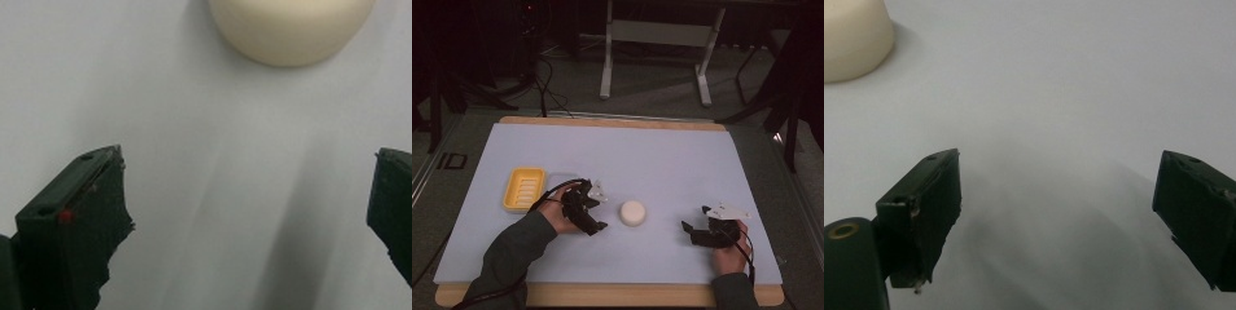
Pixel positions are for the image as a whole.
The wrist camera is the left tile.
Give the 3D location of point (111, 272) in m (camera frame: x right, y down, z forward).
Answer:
(-0.036, 0.045, 0.139)

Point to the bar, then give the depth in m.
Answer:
(295, 3), 0.118 m

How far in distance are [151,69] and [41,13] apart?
0.064m

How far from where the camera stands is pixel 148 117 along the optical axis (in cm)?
15.5

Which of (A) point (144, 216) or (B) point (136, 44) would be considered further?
(B) point (136, 44)

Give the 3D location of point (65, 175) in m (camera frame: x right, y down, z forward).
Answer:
(-0.032, 0.005, 0.082)

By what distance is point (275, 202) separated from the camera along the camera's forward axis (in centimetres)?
13.9

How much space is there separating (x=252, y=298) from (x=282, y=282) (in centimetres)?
1.2

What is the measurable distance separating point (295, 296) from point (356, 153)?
0.195 ft

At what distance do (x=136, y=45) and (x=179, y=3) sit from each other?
2.8 centimetres

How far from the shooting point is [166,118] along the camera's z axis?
153 mm

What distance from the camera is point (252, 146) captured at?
0.478ft

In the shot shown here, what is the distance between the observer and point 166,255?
13.8 cm

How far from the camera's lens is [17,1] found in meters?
0.179

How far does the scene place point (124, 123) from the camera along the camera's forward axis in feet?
0.509

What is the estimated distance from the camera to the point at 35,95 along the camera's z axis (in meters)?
0.164
